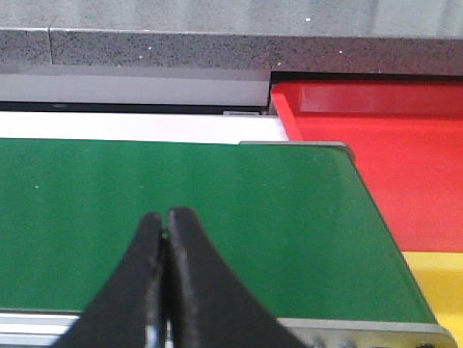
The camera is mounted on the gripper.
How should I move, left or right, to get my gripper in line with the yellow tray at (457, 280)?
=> right
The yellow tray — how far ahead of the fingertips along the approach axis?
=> about 6.3 in
